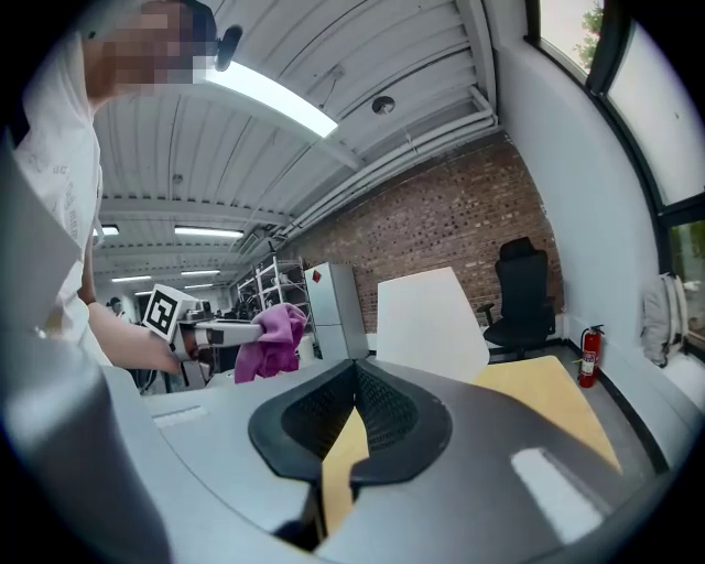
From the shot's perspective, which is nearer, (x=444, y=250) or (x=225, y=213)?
(x=444, y=250)

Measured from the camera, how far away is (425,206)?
1.901 m

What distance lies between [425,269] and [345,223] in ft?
4.886

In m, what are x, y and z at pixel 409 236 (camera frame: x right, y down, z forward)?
(0.686, -0.543, 2.071)

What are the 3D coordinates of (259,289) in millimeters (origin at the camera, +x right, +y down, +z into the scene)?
(-2182, 249, 3444)

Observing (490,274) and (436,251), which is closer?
(490,274)

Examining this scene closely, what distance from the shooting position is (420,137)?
1434 mm

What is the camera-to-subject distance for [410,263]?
209.1 centimetres

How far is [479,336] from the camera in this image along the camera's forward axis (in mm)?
220

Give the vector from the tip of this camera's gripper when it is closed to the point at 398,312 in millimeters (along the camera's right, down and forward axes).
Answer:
(73, 1, 149)

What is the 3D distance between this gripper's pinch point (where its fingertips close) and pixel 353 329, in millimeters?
2320

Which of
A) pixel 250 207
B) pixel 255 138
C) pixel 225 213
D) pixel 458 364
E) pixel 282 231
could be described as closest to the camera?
pixel 458 364

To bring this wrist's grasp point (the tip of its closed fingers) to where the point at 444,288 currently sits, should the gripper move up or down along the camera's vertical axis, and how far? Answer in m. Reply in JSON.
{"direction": "up", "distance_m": 0.037}

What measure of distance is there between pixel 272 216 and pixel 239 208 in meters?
0.653

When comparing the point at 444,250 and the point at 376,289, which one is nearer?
the point at 444,250

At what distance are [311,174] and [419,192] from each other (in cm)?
156.7

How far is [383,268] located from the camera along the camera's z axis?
2323 millimetres

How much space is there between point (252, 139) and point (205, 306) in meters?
2.078

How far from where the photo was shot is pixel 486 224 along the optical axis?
1.513 meters

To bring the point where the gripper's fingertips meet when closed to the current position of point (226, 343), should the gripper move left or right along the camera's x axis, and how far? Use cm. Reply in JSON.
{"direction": "left", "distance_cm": 17.4}

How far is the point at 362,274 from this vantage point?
2.546 metres

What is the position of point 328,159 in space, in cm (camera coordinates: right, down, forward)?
(-37.5, -162.6, 198.0)

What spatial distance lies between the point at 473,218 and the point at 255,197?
10.277 feet

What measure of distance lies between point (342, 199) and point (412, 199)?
106.9 cm

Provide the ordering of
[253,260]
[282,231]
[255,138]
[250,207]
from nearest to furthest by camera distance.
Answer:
1. [255,138]
2. [250,207]
3. [282,231]
4. [253,260]

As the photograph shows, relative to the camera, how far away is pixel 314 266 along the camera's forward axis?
322.1cm

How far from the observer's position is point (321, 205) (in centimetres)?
246.8
